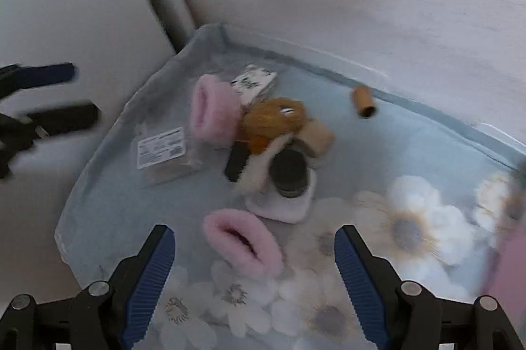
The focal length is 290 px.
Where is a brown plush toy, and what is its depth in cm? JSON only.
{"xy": [274, 116], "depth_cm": 27.8}
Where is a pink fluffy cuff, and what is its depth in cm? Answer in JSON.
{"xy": [243, 247], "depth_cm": 24.5}
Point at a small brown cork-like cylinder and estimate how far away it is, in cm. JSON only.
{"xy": [364, 102], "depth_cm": 29.8}
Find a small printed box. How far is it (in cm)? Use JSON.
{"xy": [255, 81], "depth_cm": 35.4}
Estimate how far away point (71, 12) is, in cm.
26.8
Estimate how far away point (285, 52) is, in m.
0.373
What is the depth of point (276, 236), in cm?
26.0
